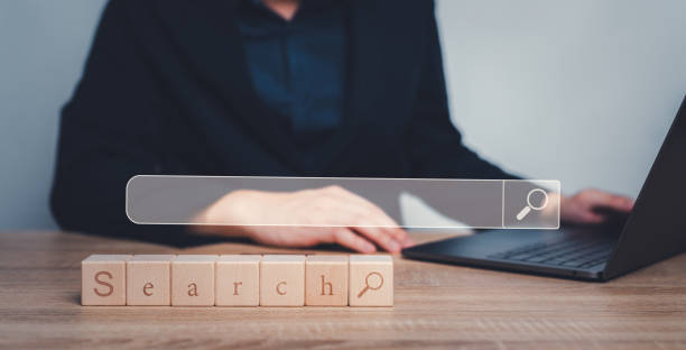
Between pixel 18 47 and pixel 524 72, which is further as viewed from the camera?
pixel 18 47

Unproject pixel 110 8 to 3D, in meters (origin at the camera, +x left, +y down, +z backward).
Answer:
(0.45, -0.32, -0.98)

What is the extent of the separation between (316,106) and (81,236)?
0.48 m

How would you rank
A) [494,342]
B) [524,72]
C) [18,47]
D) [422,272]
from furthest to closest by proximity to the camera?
[18,47] → [524,72] → [422,272] → [494,342]

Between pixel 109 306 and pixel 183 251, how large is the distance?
24 centimetres

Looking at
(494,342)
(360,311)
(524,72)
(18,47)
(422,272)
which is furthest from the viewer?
(18,47)

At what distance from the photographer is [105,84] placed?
905 mm

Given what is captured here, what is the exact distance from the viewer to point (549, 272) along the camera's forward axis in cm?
50

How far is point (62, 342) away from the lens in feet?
1.05

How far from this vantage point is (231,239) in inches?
28.1

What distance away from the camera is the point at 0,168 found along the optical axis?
3.46 feet

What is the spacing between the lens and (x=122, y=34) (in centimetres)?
95

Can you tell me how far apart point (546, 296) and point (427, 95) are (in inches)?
27.9

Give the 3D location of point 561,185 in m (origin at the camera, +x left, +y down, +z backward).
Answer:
(-0.31, 0.02, -0.73)

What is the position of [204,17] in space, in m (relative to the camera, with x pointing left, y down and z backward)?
(0.24, -0.28, -0.89)

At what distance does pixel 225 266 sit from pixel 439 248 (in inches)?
11.4

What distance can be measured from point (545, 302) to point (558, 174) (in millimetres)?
449

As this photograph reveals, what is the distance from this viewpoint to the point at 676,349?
0.31 metres

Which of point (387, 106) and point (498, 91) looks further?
point (387, 106)

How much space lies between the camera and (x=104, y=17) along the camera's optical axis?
0.98 m

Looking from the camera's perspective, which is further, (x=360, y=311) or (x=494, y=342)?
(x=360, y=311)

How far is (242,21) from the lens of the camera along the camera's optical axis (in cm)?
98

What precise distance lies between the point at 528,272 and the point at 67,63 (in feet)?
3.34
